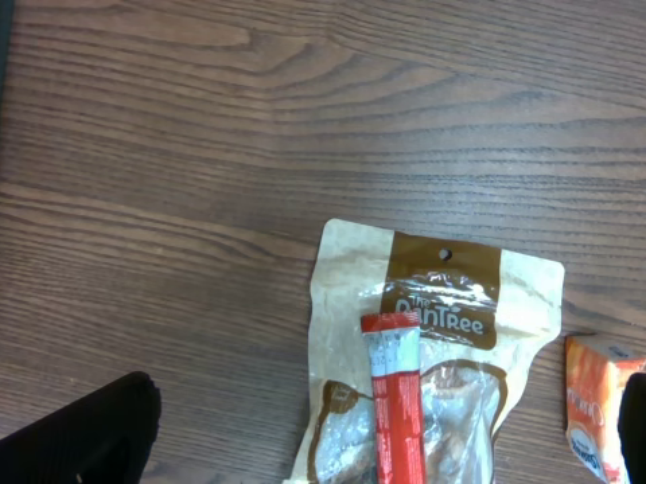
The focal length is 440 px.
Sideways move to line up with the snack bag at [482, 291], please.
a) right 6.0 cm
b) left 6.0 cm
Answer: a
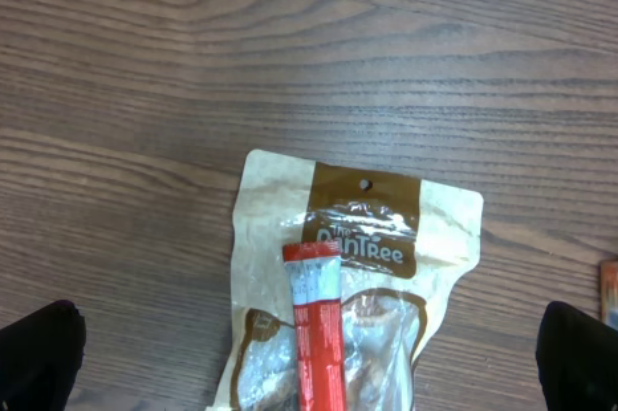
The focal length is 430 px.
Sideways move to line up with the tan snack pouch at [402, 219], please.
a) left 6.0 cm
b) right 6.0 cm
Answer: b
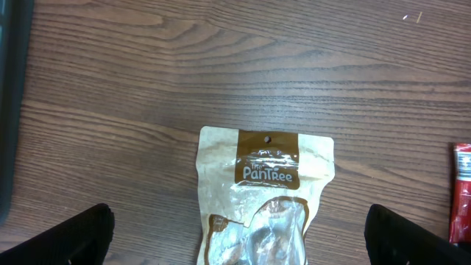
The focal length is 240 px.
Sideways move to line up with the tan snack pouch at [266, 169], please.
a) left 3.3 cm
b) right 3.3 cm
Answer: b
